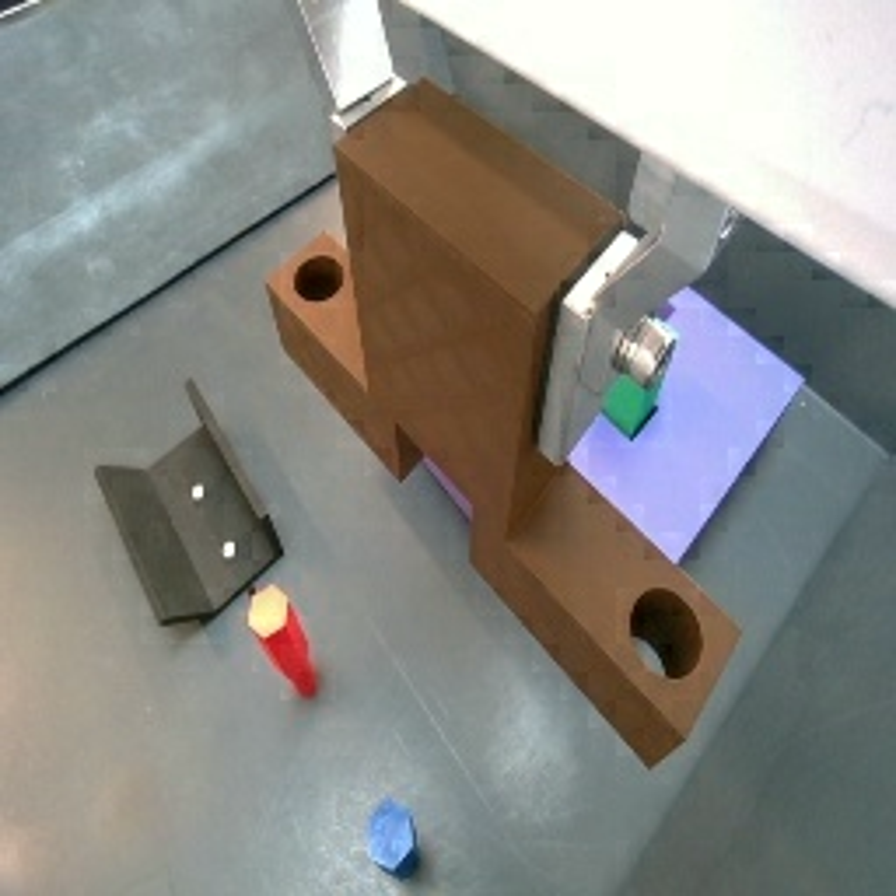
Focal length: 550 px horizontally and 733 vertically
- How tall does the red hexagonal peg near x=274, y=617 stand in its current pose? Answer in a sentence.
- Its top is 9.9 centimeters up.
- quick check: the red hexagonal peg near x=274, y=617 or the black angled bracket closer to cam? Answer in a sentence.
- It's the red hexagonal peg.
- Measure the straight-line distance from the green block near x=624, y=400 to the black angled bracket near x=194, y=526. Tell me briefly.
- Roughly 32.6 centimeters in a straight line.
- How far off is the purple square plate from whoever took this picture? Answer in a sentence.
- The purple square plate sits about 40.3 centimeters away.
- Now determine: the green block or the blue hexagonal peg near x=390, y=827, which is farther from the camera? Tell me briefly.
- Farther: the green block
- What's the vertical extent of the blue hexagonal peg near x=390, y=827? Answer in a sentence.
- Its top is 9.9 centimeters up.
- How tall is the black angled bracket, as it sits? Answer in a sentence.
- Its top is 3.6 centimeters up.
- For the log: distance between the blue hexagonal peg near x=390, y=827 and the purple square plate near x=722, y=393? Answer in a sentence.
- The distance is about 32.3 centimeters.
